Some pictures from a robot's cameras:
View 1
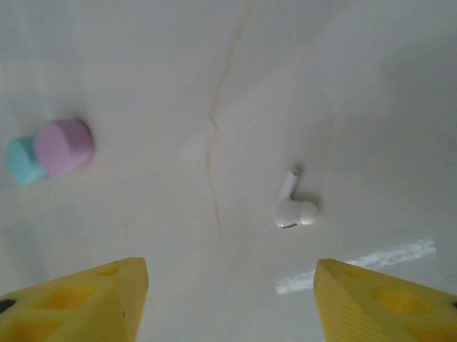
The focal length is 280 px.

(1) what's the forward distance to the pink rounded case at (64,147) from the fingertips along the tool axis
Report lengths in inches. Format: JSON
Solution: {"value_in": 5.3}
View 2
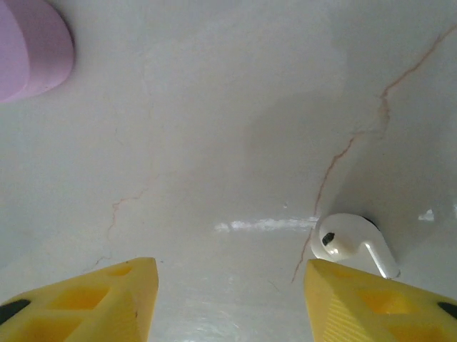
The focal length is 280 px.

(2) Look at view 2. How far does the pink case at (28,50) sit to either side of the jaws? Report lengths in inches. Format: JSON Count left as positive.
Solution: {"left_in": 3.0}
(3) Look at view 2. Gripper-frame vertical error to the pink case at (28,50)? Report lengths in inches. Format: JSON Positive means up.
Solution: {"up_in": 2.6}
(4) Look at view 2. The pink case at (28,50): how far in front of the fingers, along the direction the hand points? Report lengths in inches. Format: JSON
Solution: {"value_in": 1.7}
